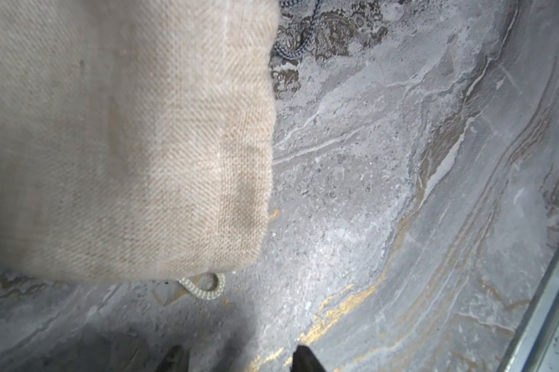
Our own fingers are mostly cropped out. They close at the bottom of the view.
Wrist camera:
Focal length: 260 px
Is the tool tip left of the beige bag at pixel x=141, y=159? no
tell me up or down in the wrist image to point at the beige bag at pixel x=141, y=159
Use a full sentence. Go up to aim at the beige bag at pixel x=141, y=159.
